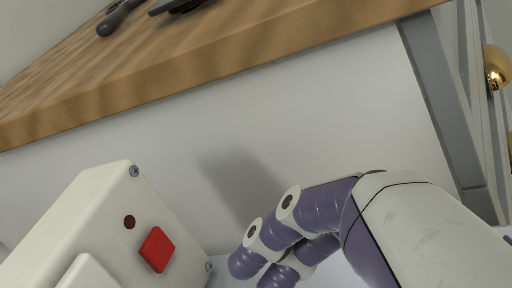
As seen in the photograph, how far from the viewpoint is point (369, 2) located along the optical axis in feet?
0.87

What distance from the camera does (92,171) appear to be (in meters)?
0.31

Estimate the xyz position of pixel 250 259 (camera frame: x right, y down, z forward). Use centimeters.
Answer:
(-0.2, 4.8, 19.7)

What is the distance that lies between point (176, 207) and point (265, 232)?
281 mm

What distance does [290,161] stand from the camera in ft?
1.23

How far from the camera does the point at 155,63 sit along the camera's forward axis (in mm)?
341

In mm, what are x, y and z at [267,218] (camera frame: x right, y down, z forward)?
(5, 30, 191)

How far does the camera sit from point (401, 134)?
327 mm

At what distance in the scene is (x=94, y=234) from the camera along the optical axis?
0.868ft

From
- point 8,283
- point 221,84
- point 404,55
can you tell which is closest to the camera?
point 8,283

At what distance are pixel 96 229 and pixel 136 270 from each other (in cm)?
3.8

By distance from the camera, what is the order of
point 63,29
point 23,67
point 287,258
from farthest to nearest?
point 63,29, point 23,67, point 287,258

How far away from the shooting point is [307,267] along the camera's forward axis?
0.20 m

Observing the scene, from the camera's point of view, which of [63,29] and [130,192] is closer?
[130,192]

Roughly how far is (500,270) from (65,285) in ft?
0.68

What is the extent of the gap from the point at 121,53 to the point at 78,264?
0.761 ft

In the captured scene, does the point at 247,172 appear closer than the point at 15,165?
Yes

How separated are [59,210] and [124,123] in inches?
5.24

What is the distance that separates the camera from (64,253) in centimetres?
24.7

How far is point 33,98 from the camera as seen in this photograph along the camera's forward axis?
45.7cm

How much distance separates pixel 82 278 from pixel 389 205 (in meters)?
0.18

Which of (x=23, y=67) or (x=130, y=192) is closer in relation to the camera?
(x=130, y=192)

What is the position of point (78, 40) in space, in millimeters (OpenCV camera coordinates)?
(-245, -143, 651)
